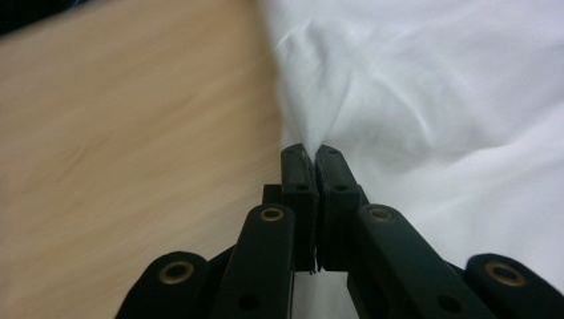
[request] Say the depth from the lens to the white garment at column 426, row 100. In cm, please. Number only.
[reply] 17.9
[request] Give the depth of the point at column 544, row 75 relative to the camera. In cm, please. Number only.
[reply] 17.9
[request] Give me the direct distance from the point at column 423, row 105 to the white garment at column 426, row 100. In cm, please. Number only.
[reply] 0.5
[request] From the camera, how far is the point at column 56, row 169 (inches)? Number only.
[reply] 8.5
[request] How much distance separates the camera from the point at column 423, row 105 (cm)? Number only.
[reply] 17.7
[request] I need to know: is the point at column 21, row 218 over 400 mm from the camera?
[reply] No
